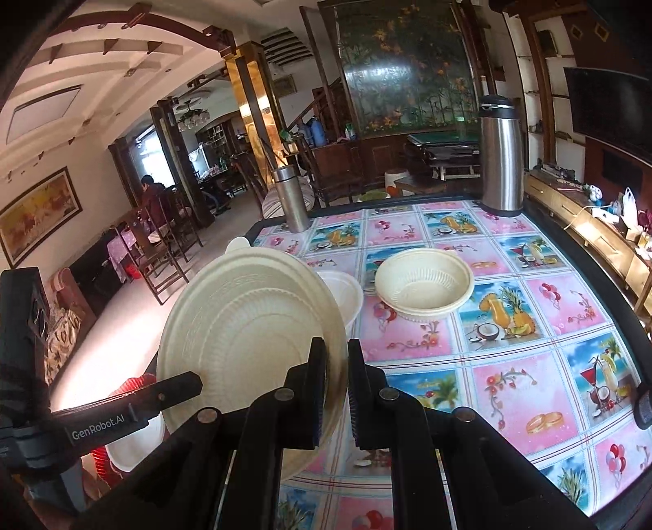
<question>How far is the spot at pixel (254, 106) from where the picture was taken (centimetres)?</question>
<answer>261.6cm</answer>
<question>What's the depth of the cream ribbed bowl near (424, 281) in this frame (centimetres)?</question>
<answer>39.8cm</answer>
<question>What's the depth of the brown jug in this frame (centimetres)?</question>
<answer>no brown jug in this image</answer>
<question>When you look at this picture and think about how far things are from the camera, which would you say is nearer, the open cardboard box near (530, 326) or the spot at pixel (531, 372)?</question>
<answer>open cardboard box not visible</answer>
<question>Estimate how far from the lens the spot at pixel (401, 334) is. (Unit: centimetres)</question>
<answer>32.8cm</answer>
